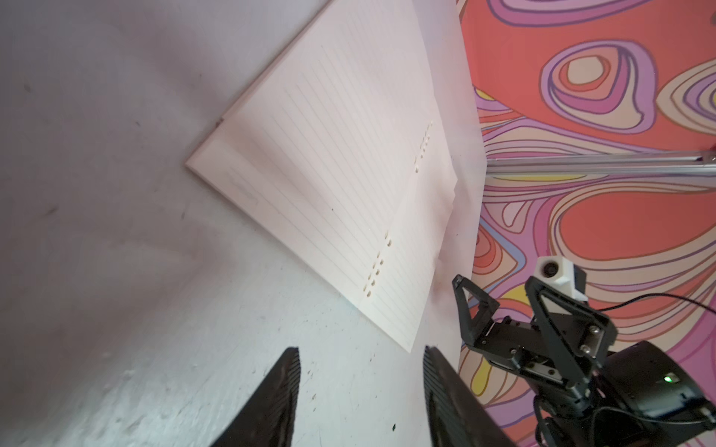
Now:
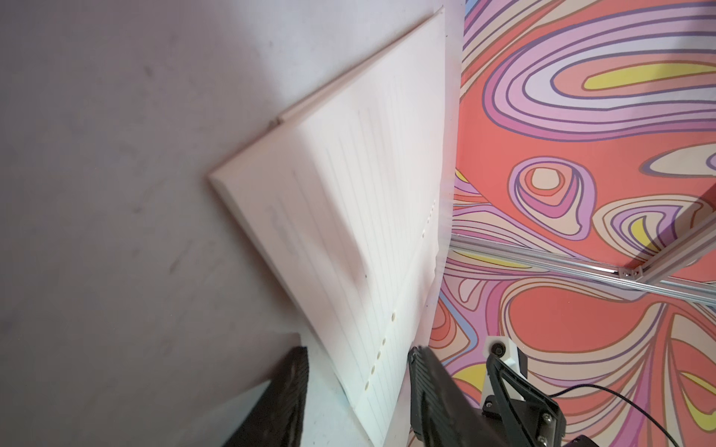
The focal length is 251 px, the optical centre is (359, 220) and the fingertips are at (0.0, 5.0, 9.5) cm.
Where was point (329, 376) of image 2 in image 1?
[325, 284]
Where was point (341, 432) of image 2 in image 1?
[356, 326]
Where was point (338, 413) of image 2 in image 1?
[347, 311]
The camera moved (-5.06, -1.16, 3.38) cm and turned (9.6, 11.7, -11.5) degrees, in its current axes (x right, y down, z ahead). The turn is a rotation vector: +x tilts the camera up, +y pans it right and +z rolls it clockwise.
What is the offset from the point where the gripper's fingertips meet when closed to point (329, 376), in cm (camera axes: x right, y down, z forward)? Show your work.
Same point in image 1: (325, 284)
Lens distortion: small
Without the rotation = (325, 284) rotated by (-9.6, -11.7, 11.5) degrees = (249, 322)
Shift in x = 249 - 329 = -80 px
Pixels from centre = 249 - 359 = -110 px
Depth = (focal length · move right - pixels from centre · move ahead) / shift = (251 · (-5.06) - (-110) · 3.38) / (-80) = (-1270.06 - (-371.8)) / (-80) = -898.26 / (-80) = 11.2 cm
Right of the camera ≈ -1.3 cm
Down from the camera ≈ 6.6 cm
From the fingertips = (right, down, depth) - fingertips = (-1.3, 6.6, 11.2) - (0.0, 5.0, 9.5) = (-1.3, 1.6, 1.7) cm
If I closed now, would that point be between the fingertips? no
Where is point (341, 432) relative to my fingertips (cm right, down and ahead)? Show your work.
Same point in image 1: (356, 326)
Lens distortion: small
Without the rotation = (356, 326) rotated by (-9.6, -11.7, 11.5) degrees = (273, 376)
Shift in x = 273 - 341 = -68 px
Pixels from centre = 273 - 359 = -86 px
Depth = (focal length · move right - pixels from centre · move ahead) / shift = (251 · (-5.06) - (-86) · 3.38) / (-68) = (-1270.06 - (-290.68)) / (-68) = -979.38 / (-68) = 14.4 cm
Right of the camera ≈ -1.1 cm
Down from the camera ≈ 11.5 cm
From the fingertips = (right, down, depth) - fingertips = (-1.1, 11.5, 14.4) - (0.0, 5.0, 9.5) = (-1.1, 6.5, 4.9) cm
If I closed now, would that point be between the fingertips? no
